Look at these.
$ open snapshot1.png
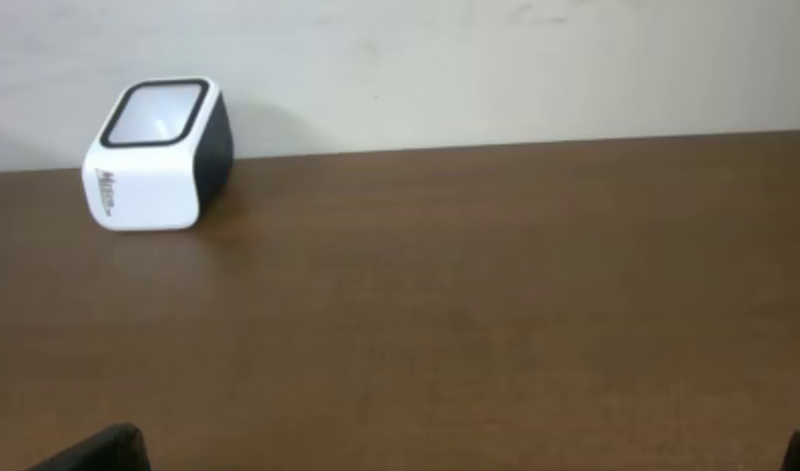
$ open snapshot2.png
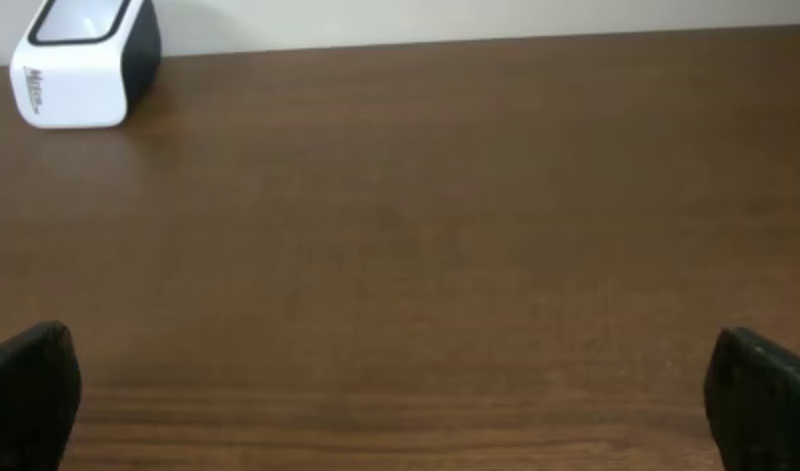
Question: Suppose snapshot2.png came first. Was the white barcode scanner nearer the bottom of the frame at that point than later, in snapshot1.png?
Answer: No.

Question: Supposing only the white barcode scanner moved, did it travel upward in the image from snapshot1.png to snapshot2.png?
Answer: Yes.

